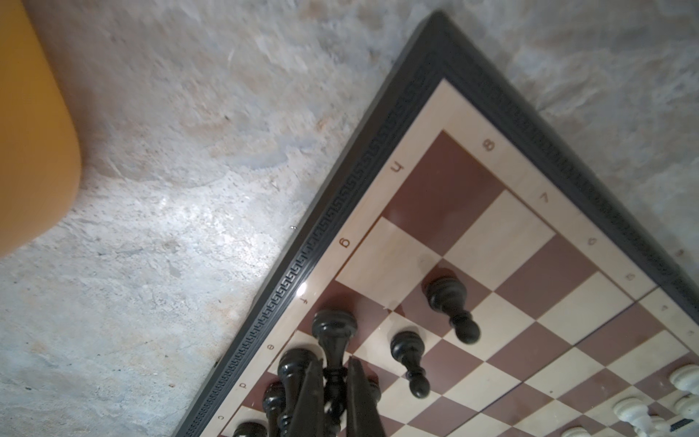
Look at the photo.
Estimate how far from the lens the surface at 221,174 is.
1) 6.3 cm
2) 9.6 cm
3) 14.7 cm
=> 2
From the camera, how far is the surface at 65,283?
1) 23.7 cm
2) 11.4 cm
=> 2
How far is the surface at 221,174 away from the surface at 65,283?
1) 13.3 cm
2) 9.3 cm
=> 2
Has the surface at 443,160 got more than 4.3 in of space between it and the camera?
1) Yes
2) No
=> 2
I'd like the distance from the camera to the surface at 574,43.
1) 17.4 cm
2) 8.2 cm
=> 2
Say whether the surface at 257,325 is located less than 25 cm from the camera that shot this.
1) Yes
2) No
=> 1
